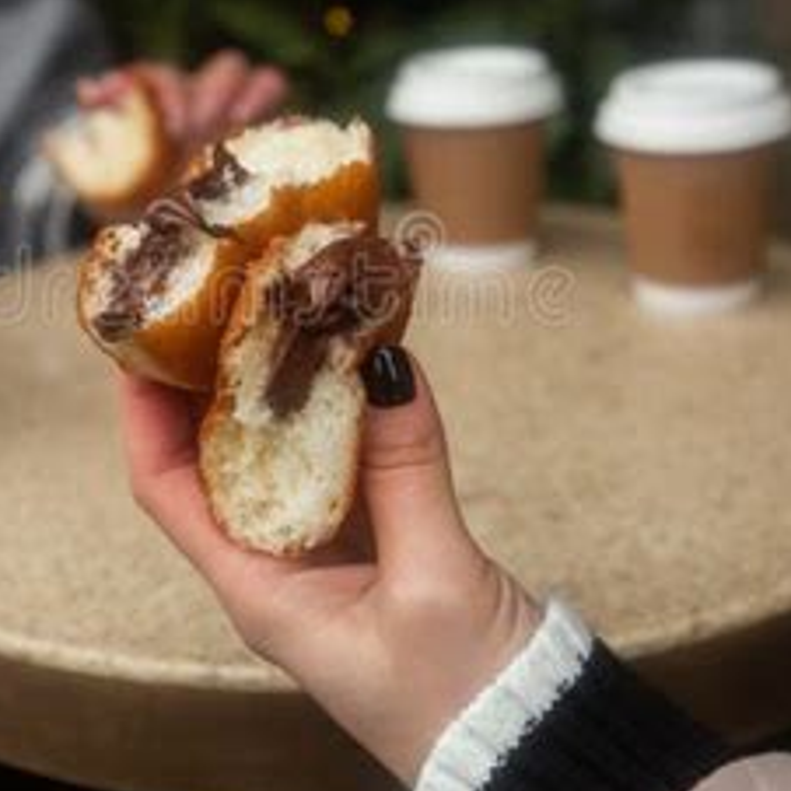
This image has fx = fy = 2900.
the white plastic lid @ 698,106 observed depth ... 1.179 m
real length of the paper coffee cup @ 698,176 ... 0.104 m
estimated 3D distance, the white plastic lid @ 698,106 to the paper coffee cup @ 698,176 ... 0.029 m
camera-to-paper coffee cup @ 698,176 distance ... 1.184 m
